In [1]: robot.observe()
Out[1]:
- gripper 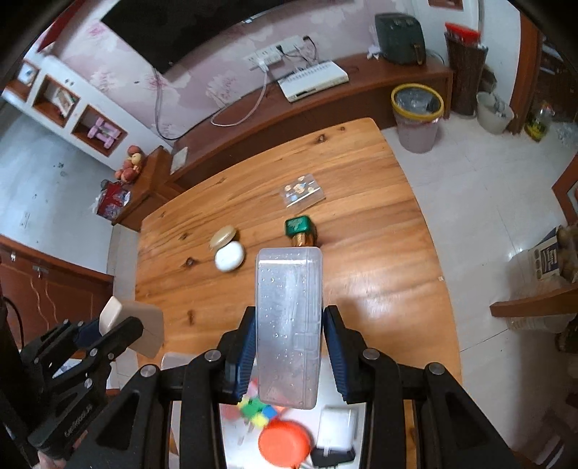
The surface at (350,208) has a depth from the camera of 317 mm.
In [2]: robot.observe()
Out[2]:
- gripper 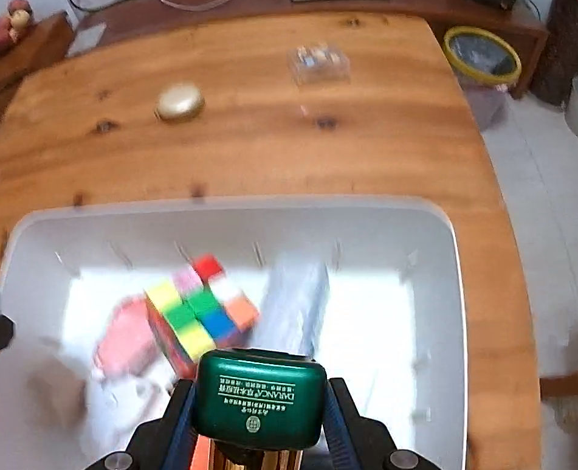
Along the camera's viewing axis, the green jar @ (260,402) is 99 mm out.
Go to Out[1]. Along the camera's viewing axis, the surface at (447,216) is 811 mm out.
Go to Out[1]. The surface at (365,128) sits 348 mm from the camera.
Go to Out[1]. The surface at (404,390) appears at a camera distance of 62 mm.
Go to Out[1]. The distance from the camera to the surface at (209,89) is 962 mm.
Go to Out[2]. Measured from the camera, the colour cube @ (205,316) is 216 mm away.
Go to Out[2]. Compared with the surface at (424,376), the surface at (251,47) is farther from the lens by 213 mm.
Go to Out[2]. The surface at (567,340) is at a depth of 823 mm.
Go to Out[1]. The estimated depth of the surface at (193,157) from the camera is 1047 mm.
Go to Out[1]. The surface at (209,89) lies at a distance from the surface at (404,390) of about 1449 mm.
